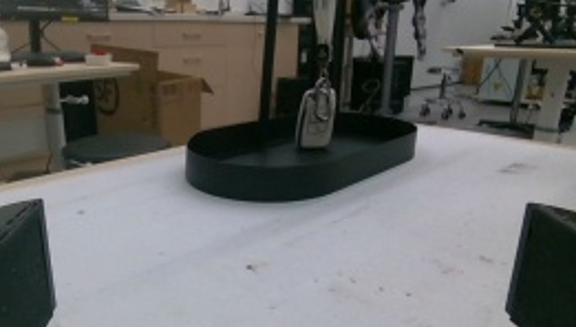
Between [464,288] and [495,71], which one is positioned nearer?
[464,288]

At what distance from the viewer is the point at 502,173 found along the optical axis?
1.640 ft

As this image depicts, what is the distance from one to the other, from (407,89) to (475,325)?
13.053 feet

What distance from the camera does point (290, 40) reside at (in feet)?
11.115

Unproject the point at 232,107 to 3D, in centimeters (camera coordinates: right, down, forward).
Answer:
(-38.7, -38.3, 330.2)

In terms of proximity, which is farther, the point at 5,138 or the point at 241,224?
the point at 5,138

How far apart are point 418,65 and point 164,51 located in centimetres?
231.5

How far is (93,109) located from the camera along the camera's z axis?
2.335 metres

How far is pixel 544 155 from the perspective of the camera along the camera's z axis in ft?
1.902

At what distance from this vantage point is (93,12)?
1.848m

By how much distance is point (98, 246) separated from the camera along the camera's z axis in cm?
29.7

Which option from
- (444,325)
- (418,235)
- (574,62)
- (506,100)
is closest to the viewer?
(444,325)

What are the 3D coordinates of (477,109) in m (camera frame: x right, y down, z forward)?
(1.503, -0.425, 4.073)

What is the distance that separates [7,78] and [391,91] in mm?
3137

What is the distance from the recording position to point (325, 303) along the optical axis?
0.249 m

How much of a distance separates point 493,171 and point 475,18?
12.740 ft

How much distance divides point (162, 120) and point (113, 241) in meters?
1.941

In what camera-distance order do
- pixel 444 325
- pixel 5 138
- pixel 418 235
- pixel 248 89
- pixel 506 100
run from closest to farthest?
pixel 444 325 → pixel 418 235 → pixel 5 138 → pixel 248 89 → pixel 506 100

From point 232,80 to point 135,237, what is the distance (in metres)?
3.016

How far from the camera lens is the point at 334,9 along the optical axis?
525 mm

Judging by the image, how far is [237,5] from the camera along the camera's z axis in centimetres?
329.5

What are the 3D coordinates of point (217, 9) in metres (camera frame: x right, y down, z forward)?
(-0.479, -1.019, 3.226)

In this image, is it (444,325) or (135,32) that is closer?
(444,325)
